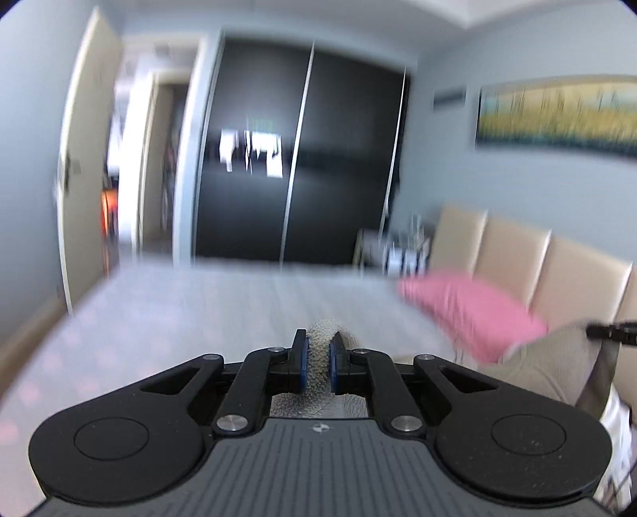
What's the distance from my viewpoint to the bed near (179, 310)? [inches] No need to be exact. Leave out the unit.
40
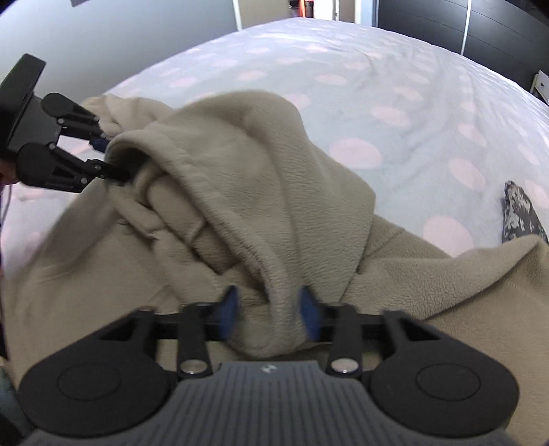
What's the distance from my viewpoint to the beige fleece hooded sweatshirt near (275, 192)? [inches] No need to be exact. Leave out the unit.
6
